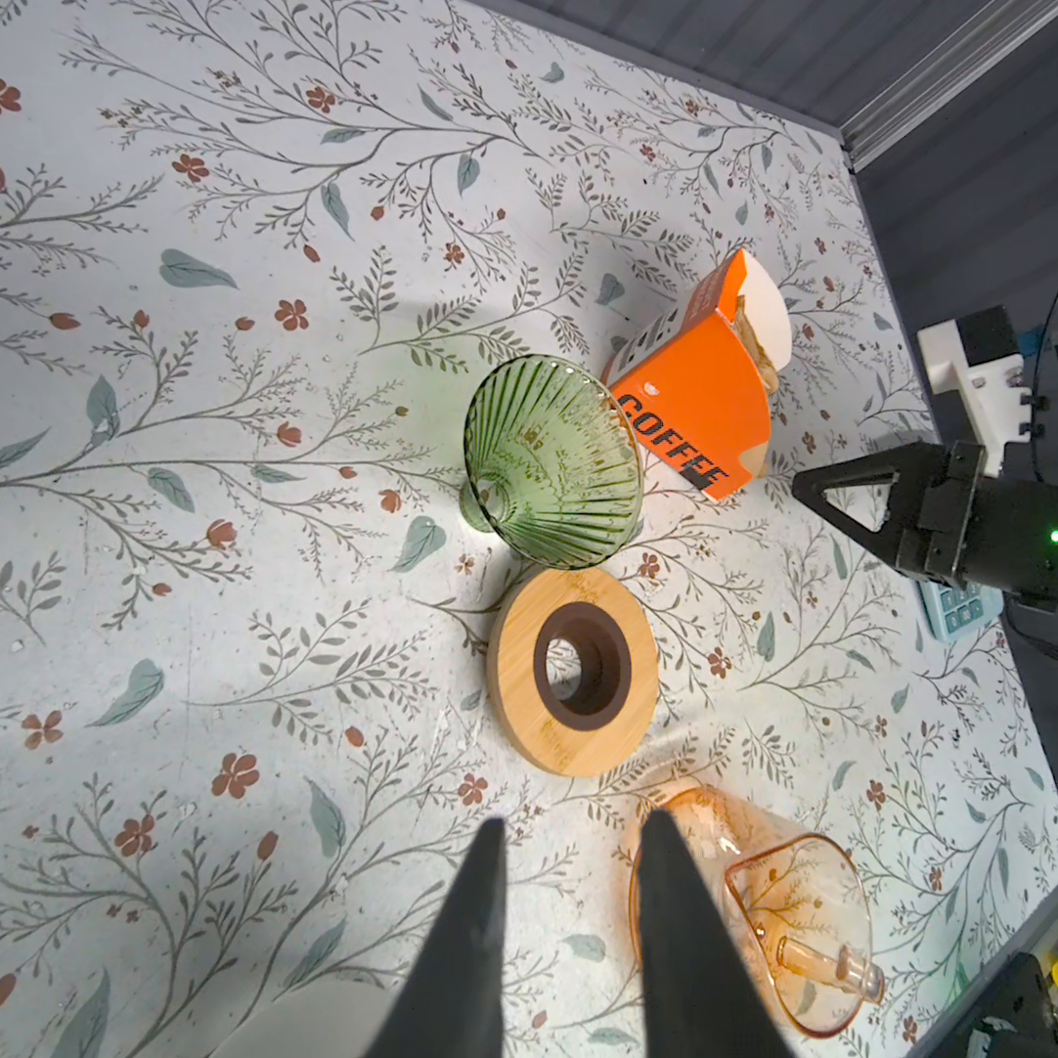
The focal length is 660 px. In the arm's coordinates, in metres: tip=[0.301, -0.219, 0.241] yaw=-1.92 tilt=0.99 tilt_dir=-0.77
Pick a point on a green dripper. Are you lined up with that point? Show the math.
Green dripper: pixel (550, 468)
Spot straight below the gripper: (273, 805)
Error right in the image ≈ 0.107 m
Error up in the image ≈ 0.152 m
Image right, in the arm's axes = (cos(yaw), sin(yaw)) = (cos(-1.92), sin(-1.92)) = (-0.342, -0.940)
Image up, in the arm's axes = (-sin(yaw), cos(yaw)) = (0.940, -0.342)
Move = error right × image right + error up × image up = 0.107 × (-0.342, -0.940) + 0.152 × (0.940, -0.342) = (0.106, -0.153) m
New position = tip + move = (0.301, -0.219) + (0.106, -0.153) = (0.407, -0.372) m
Distance to move = √(0.106² + (-0.153)²) = 0.186 m
Lined up (within 0.02 m)? 0.186 ≥ 0.02, so no
